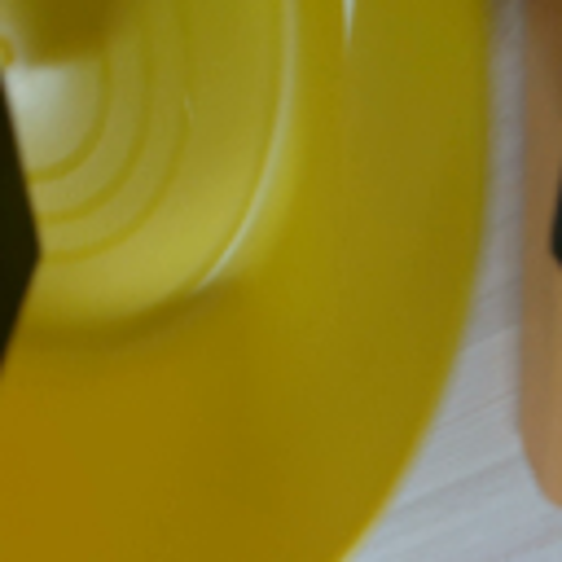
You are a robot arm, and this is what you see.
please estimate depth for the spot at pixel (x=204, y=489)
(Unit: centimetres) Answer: 9.1 cm
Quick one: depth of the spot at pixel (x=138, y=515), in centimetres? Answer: 9.3 cm
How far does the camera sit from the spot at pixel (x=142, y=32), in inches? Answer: 3.5 in
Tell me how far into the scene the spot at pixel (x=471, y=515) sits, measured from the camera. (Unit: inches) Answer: 6.0 in
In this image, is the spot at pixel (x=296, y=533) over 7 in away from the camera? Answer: no
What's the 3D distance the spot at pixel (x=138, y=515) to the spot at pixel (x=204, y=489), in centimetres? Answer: 1.2 cm
